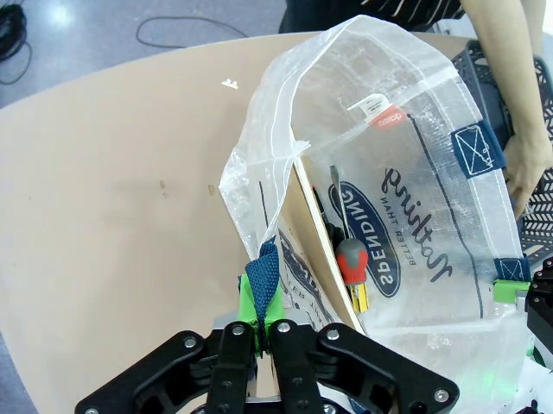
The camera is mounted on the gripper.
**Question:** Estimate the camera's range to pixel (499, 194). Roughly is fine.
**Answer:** 8 inches

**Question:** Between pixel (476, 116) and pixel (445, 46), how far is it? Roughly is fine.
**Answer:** 14 inches

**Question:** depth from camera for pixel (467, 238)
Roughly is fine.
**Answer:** 9 inches

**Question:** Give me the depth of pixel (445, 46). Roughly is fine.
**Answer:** 17 inches

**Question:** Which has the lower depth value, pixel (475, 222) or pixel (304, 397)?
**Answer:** pixel (304, 397)

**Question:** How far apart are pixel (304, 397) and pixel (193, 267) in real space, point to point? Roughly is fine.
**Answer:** 12 inches

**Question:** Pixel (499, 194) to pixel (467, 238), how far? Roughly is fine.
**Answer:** 2 inches

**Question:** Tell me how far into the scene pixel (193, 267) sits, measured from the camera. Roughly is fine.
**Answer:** 14 inches

